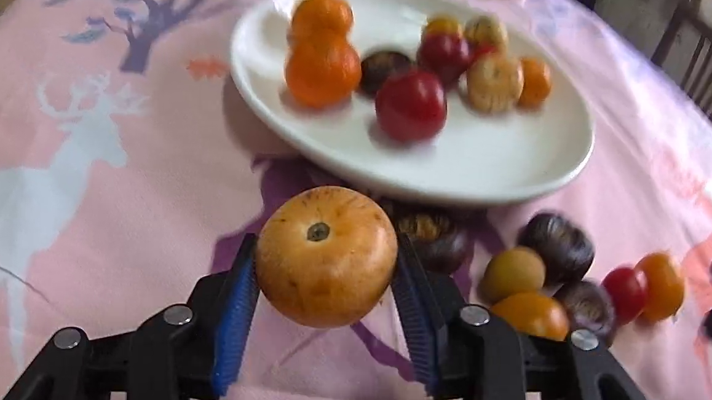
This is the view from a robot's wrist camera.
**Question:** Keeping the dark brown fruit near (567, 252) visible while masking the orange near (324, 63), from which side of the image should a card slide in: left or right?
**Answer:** left

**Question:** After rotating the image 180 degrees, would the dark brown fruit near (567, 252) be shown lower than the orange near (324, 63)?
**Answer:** no

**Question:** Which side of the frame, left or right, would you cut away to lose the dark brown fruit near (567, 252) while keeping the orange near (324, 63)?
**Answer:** right

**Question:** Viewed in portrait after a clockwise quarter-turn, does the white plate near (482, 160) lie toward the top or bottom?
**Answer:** bottom

